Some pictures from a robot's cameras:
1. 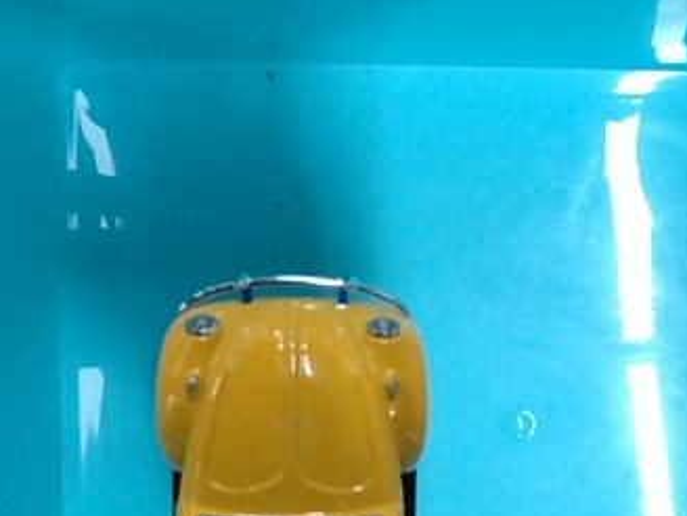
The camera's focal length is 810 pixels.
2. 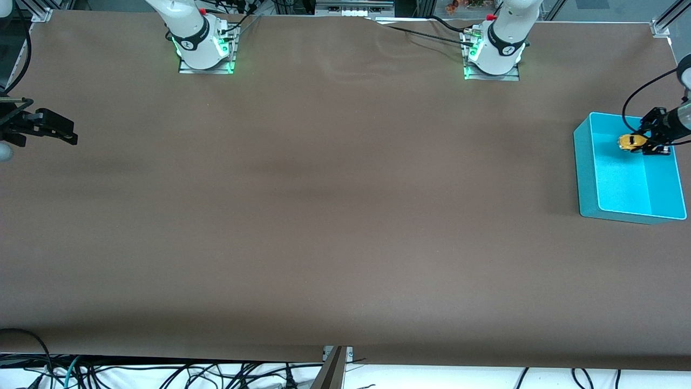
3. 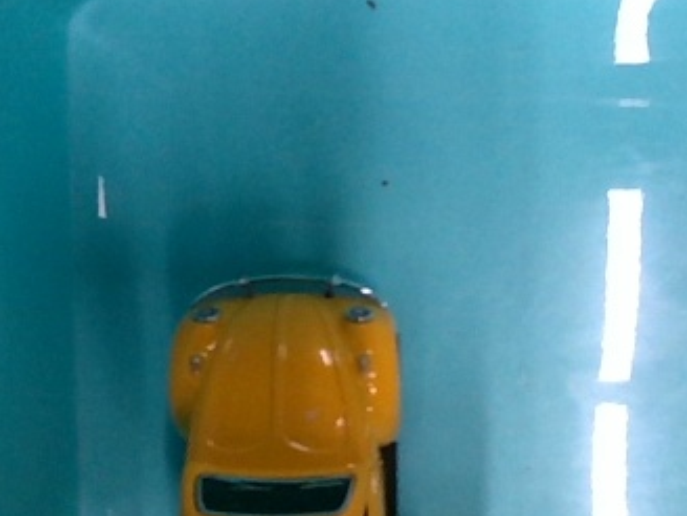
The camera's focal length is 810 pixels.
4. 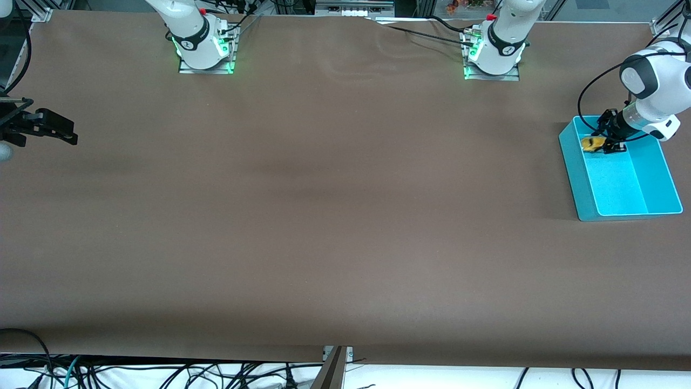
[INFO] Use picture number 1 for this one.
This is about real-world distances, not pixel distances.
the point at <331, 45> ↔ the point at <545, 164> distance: 0.071 m
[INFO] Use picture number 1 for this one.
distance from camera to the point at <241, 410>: 0.135 m
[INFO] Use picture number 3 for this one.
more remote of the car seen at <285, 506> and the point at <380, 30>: the point at <380, 30>
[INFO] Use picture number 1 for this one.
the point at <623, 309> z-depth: 0.243 m
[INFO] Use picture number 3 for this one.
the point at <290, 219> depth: 0.174 m
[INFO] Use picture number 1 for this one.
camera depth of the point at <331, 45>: 0.222 m
